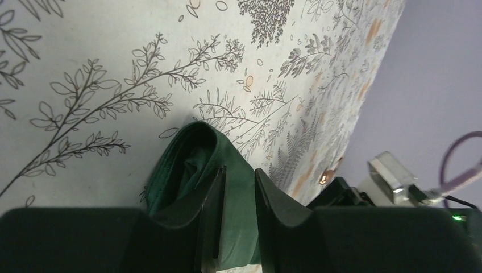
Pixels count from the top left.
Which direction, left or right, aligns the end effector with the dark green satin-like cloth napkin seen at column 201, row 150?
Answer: left
